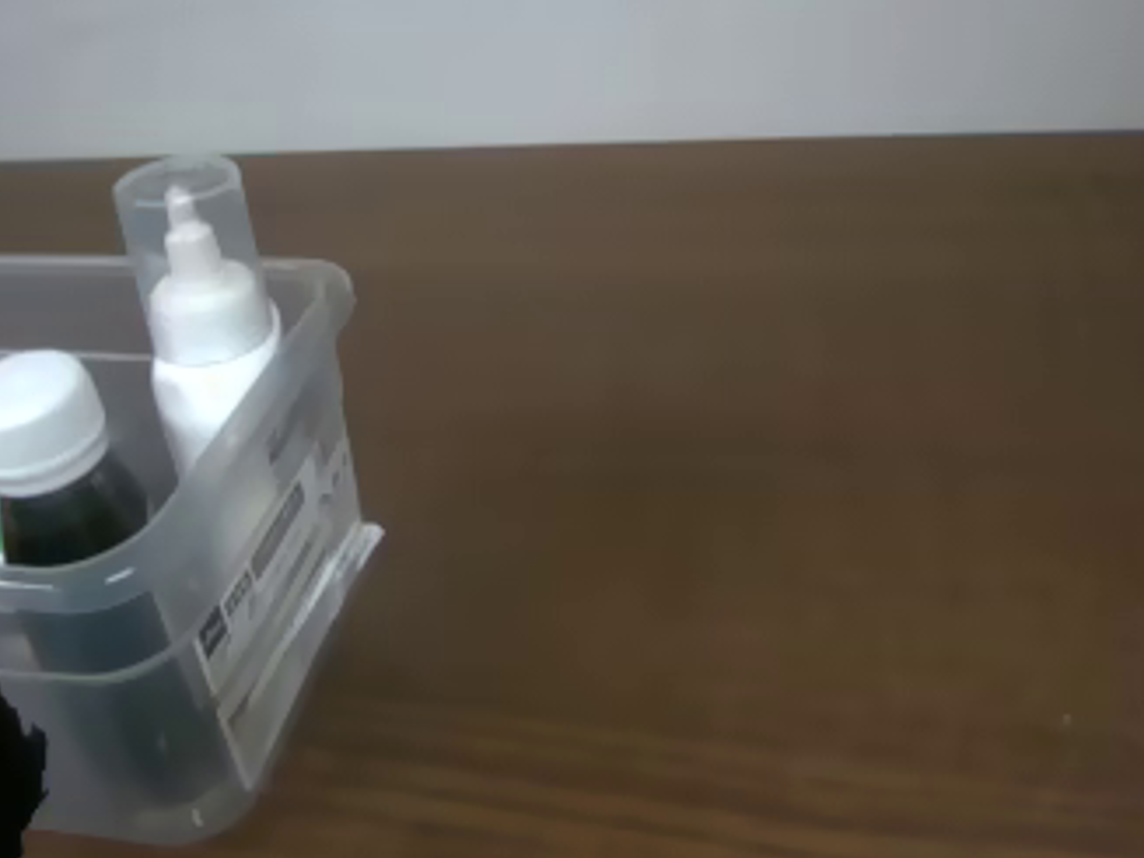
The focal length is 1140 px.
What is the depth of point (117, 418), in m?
0.36
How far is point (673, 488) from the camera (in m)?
0.37
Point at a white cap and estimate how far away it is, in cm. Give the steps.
Location: (22, 407)
Edges: (1, 363), (62, 485)
Size in pixels = sqrt((62 - 1)^2 + (485 - 363)^2) = 136 px
Physical size: about 3.1 cm
Depth = focal length * physical size / size in pixels = 1140 * 3.1 / 136 = 26.0 cm
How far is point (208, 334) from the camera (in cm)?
27.9
